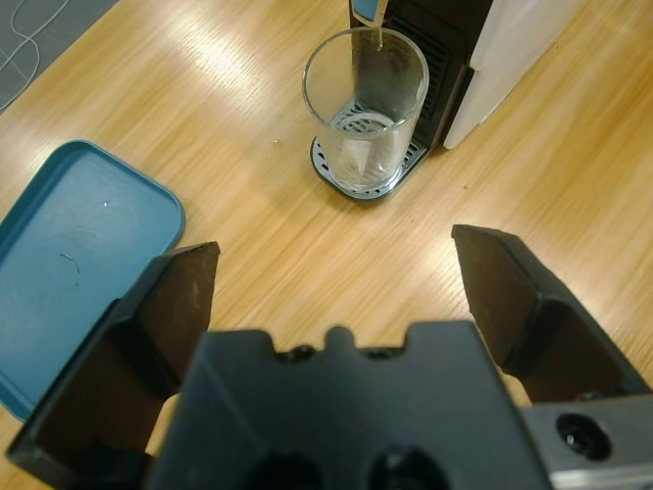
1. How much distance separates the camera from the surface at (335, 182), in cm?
About 25.6 centimetres from the camera.
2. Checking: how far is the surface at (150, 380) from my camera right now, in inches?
About 3.2 inches.
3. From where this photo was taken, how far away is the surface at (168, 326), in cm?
Around 8.4 centimetres.
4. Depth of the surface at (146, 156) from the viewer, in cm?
30.2 centimetres, roughly.
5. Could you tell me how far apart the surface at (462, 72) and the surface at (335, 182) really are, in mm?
Straight line: 116 millimetres.
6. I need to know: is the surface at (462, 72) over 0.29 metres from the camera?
No
